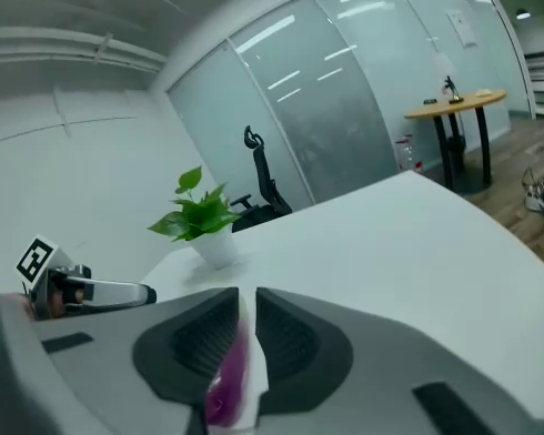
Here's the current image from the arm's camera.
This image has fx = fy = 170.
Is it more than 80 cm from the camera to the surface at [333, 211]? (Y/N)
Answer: N
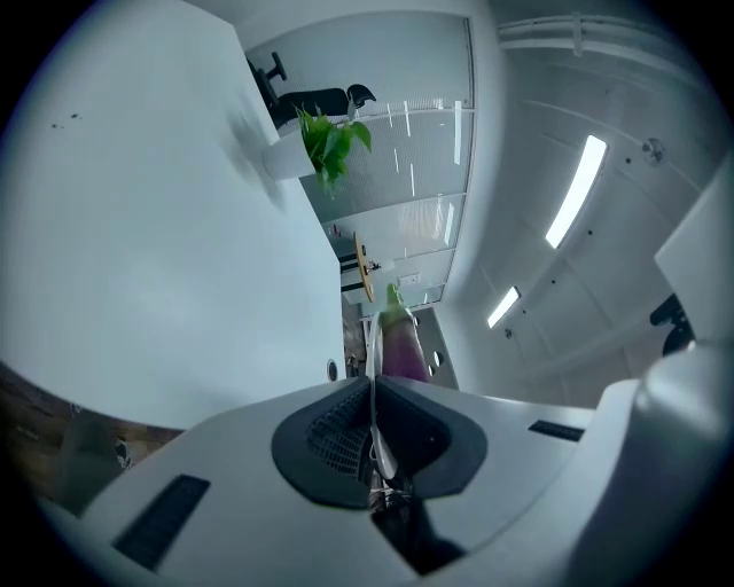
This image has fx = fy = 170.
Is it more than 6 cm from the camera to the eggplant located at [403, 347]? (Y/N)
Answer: Y
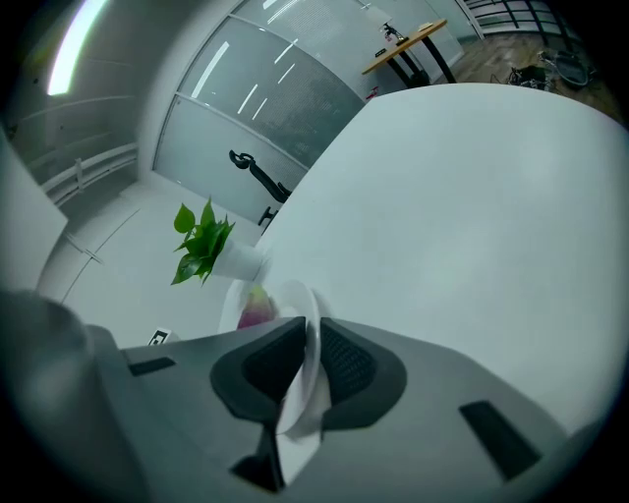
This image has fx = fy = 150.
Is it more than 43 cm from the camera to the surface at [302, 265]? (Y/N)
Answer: N
